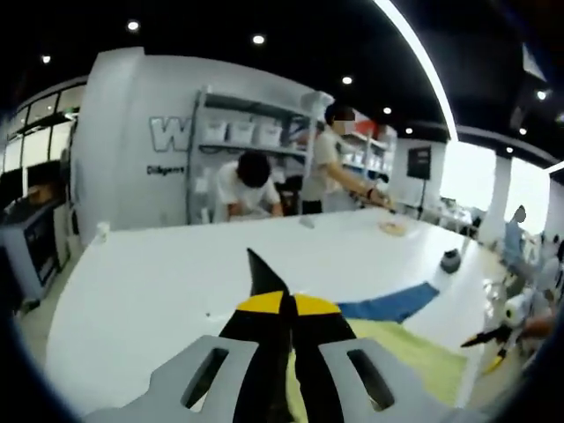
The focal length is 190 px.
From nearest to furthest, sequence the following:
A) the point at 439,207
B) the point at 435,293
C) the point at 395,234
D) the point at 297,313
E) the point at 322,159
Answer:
the point at 297,313
the point at 435,293
the point at 395,234
the point at 322,159
the point at 439,207

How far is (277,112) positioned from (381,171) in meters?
2.89

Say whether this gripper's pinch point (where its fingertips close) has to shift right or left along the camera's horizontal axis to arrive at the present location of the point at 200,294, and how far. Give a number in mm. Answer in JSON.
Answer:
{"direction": "left", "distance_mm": 223}

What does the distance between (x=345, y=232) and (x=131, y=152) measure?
251.6 cm

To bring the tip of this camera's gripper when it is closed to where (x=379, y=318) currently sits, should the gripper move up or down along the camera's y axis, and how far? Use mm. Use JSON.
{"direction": "down", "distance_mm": 223}

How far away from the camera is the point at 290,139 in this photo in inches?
116.45

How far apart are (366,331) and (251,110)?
107.02 inches

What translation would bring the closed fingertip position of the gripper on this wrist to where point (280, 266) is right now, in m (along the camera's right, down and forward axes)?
(-0.017, 0.139, 0.503)

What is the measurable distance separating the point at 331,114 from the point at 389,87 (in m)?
2.75

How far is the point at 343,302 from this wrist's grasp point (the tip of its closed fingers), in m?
0.41

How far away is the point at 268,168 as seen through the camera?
3.638 feet

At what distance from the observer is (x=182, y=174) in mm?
2188

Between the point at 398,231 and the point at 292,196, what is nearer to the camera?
the point at 398,231

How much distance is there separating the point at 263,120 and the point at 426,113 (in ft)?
13.65

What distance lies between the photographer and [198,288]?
17.49 inches

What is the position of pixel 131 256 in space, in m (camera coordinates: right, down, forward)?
(-0.560, 0.161, 0.493)

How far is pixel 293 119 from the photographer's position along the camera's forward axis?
275.8 cm

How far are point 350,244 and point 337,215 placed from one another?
1.773 ft

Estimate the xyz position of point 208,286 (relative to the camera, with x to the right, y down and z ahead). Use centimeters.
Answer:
(-21.7, 21.0, 46.1)

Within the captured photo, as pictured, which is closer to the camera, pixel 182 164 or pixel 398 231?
pixel 398 231

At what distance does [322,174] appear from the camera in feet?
4.84

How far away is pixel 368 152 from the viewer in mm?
3314

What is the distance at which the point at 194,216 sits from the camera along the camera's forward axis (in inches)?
80.54

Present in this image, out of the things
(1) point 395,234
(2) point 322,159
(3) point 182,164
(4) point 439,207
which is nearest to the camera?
(1) point 395,234

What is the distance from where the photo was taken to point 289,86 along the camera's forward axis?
2720mm

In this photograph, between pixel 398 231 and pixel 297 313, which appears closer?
pixel 297 313

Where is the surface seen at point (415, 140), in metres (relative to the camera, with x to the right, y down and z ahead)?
(3.713, -2.039, 4.172)
